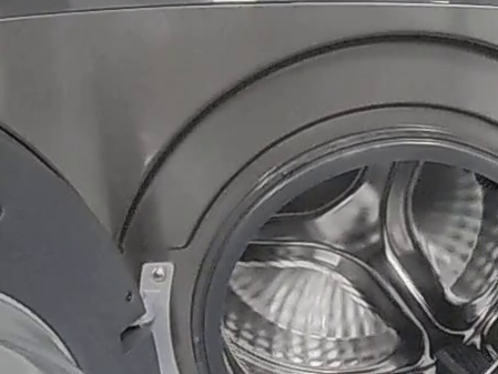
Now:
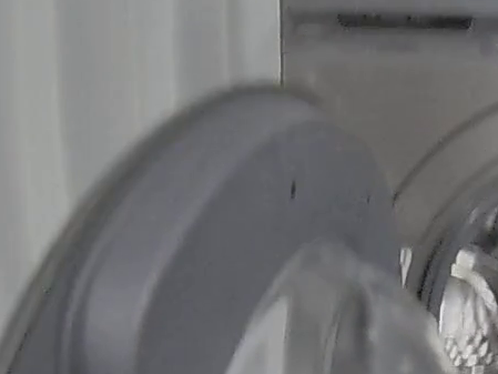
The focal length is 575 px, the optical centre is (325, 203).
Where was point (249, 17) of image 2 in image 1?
out of view
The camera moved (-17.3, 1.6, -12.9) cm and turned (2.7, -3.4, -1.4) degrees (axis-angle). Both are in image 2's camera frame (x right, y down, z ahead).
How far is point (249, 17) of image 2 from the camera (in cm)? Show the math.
In image 1: out of view, so can't triangulate
Estimated depth ≈ 94.0 cm
